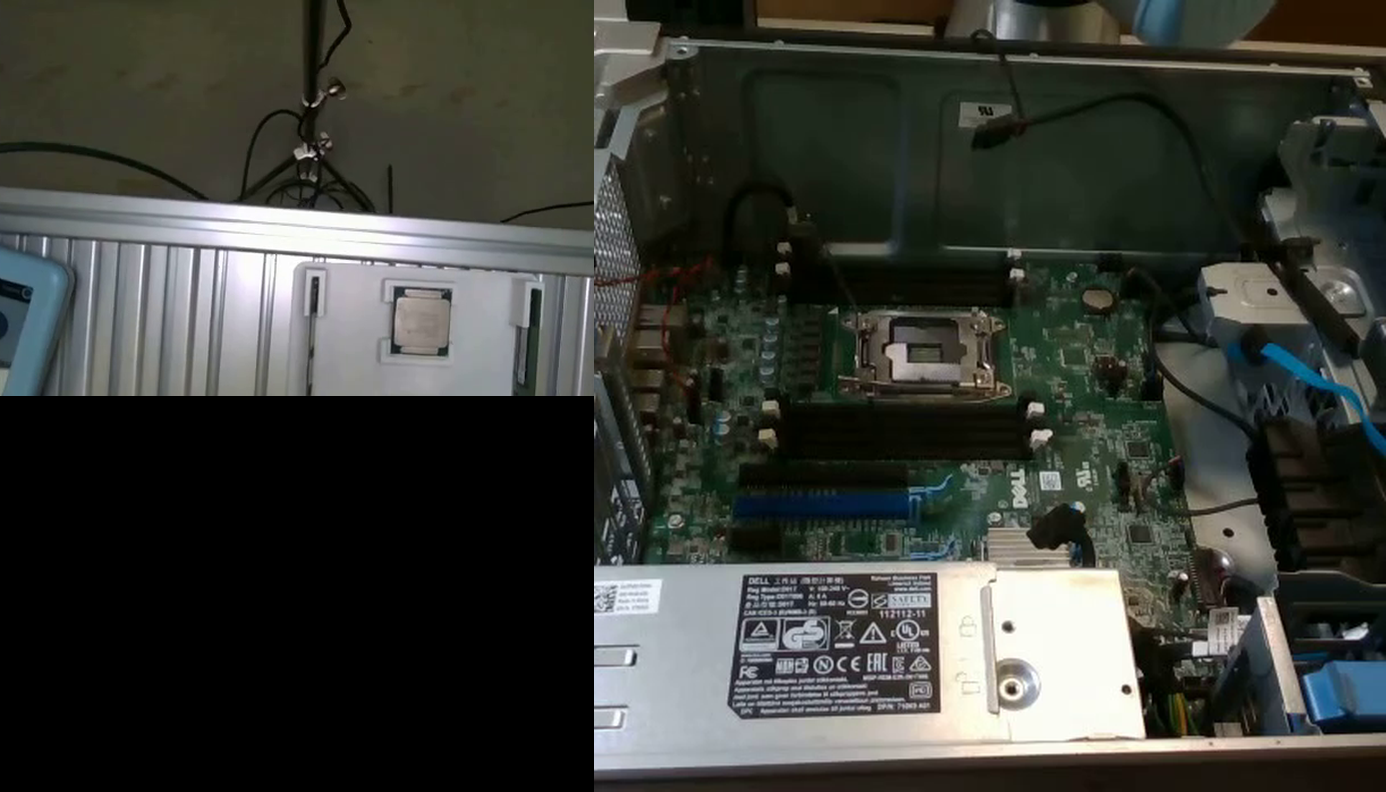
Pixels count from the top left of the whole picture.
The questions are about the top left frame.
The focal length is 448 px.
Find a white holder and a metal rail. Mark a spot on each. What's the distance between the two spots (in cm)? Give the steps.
White holder: pixel (343, 347), depth ≈ 35.5 cm
Metal rail: pixel (286, 217), depth ≈ 36.3 cm
Difference in the image plane ≈ 11.4 cm
Depth difference = 36.3 - 35.5 = 0.8 cm
Distance = sqrt(difference in the image plane^2 + depth difference^2) = sqrt(11.4^2 + 0.8^2) = 11.4 cm
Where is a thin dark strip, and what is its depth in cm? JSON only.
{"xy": [312, 354], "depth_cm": 35.4}
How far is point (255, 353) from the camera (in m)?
0.362
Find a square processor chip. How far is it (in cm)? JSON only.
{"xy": [420, 322], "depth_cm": 34.3}
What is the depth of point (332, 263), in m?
0.357
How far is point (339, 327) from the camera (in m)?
0.355
